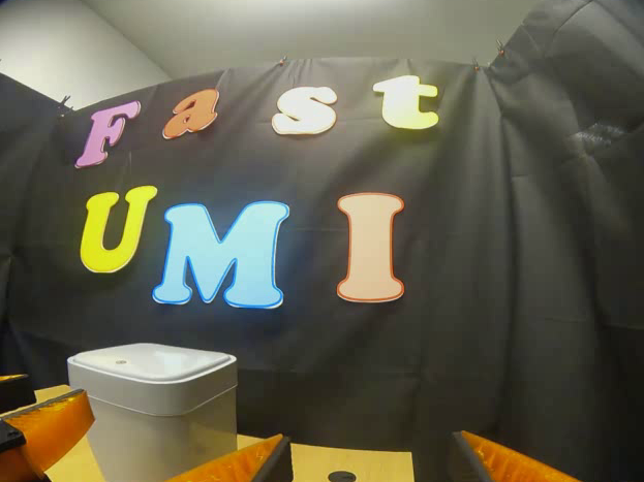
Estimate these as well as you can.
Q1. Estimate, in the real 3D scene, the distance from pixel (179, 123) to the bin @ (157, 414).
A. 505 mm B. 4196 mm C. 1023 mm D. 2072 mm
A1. C

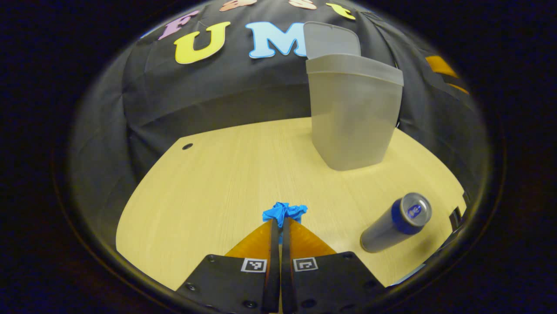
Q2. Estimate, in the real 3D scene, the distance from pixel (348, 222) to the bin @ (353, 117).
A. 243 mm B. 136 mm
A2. A

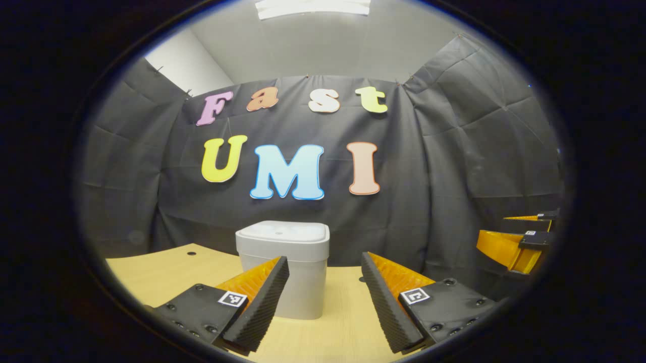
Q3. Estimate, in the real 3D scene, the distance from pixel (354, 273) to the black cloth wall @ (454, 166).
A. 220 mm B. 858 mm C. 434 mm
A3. B

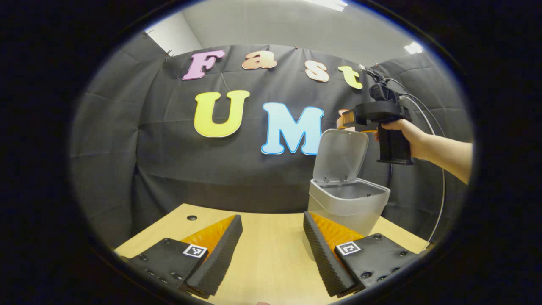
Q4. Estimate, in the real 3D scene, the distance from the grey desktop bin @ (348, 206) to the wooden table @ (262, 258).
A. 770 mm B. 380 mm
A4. B

